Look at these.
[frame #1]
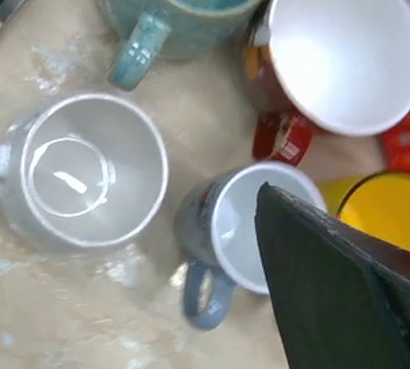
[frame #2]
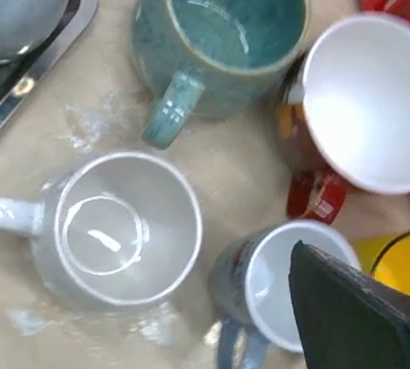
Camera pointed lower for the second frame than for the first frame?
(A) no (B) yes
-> (A)
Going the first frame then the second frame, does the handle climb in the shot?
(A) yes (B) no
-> (B)
